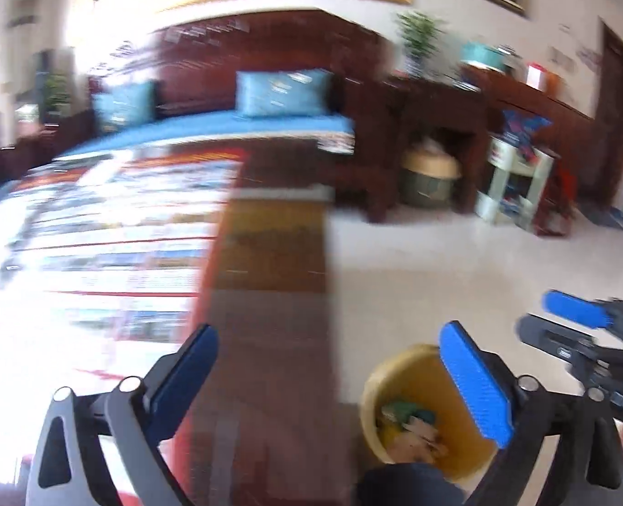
* **yellow bin pixel:** x=370, y=399
* **trash pixel:** x=413, y=424
* **nearer to lens (the spot at x=276, y=351 / the spot at x=534, y=67):** the spot at x=276, y=351
* **depth at the spot at x=553, y=186:** 134 centimeters
